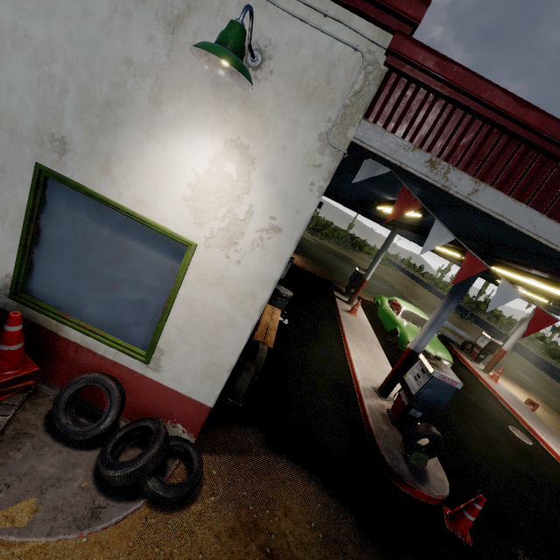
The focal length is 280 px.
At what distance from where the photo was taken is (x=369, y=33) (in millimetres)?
2215

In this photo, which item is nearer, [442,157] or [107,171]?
[442,157]

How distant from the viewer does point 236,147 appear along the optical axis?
254cm

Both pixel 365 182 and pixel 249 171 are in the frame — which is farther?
pixel 365 182

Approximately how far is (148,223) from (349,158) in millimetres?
2273

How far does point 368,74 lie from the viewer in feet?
7.51

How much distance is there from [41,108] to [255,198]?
2.15 m

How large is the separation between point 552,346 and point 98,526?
8970 centimetres

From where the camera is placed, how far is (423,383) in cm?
548

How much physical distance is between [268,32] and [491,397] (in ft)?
45.4

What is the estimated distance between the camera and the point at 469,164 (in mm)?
2416

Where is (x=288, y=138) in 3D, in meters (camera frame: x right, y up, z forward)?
(0.07, 1.25, 2.47)

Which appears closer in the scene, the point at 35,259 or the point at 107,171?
the point at 107,171

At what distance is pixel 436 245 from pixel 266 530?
3684 mm

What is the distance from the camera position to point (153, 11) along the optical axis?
91.0 inches

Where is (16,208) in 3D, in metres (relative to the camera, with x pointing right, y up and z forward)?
(-2.73, 0.74, 2.89)

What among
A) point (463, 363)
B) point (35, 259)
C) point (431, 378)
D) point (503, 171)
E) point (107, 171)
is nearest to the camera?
point (503, 171)

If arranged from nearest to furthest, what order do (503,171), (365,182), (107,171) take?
(503,171) < (107,171) < (365,182)

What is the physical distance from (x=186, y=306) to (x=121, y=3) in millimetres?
2690

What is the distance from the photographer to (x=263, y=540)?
307 centimetres

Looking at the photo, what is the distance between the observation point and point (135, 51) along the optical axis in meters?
2.40

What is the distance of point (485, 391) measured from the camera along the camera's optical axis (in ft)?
37.2

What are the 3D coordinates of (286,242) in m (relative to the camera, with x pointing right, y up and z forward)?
(0.06, 0.36, 2.73)
